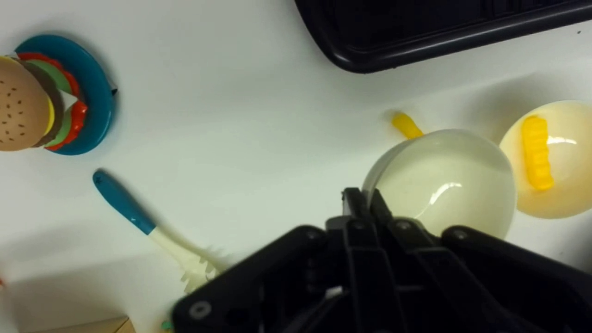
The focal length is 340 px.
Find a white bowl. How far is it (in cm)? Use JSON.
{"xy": [558, 202], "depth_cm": 24.3}
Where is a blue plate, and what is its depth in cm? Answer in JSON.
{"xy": [56, 46], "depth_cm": 27.5}
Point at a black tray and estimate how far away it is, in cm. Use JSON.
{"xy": [375, 35], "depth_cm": 25.0}
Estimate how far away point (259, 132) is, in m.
0.284
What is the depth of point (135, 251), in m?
0.331
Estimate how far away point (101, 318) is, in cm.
36.0
